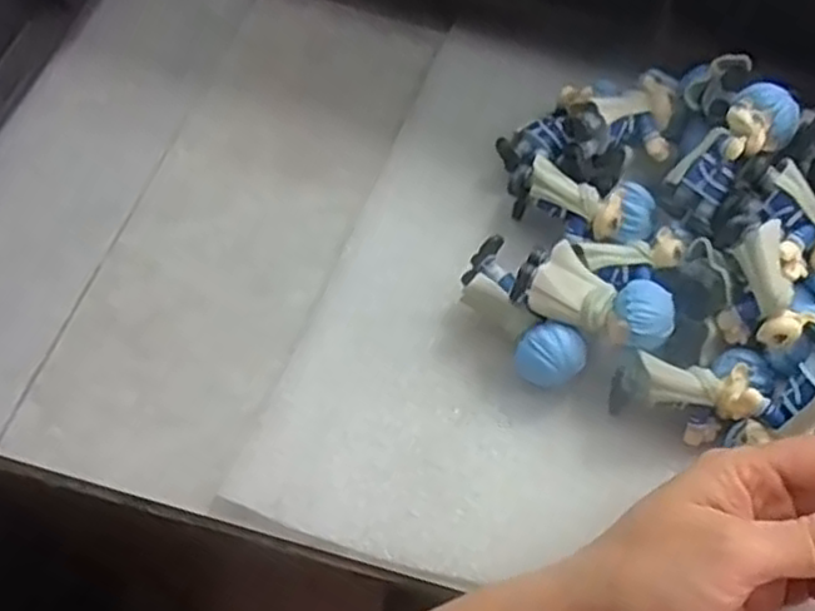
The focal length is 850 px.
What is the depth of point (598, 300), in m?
0.32
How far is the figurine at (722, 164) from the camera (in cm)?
33.8
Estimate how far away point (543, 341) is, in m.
0.33
